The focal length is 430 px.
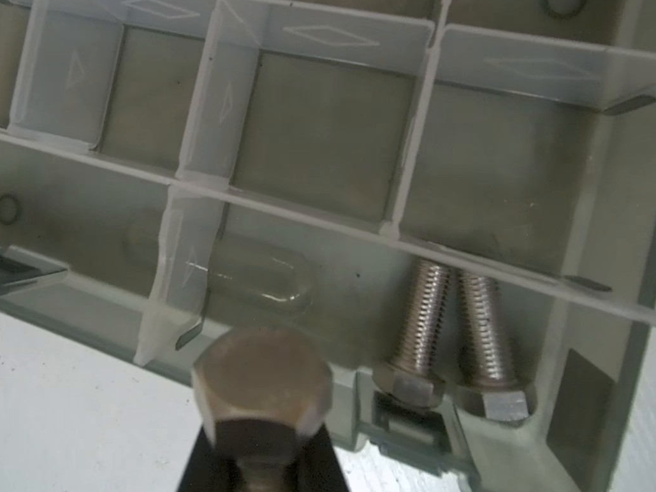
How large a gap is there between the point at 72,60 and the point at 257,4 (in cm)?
9.1

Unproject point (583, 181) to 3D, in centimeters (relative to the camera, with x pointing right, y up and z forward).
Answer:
(9.6, 2.5, 18.0)

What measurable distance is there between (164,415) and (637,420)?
0.195 metres

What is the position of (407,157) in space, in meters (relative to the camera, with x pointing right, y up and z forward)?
(0.023, 0.026, 0.131)

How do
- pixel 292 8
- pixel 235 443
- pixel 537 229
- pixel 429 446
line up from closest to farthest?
pixel 235 443 → pixel 292 8 → pixel 429 446 → pixel 537 229

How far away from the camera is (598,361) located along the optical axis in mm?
157

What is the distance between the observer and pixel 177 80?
190 millimetres

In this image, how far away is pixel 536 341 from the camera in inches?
7.40

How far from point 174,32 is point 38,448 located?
8.30 inches

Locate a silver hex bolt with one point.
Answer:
[259,399]

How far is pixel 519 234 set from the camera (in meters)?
0.184

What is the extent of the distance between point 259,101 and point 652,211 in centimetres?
14.3

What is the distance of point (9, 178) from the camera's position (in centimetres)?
20.2

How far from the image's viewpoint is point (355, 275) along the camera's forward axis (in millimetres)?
191

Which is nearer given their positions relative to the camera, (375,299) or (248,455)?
(248,455)

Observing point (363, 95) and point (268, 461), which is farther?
point (363, 95)

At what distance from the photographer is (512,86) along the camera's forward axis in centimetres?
17.1

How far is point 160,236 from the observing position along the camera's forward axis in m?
0.137
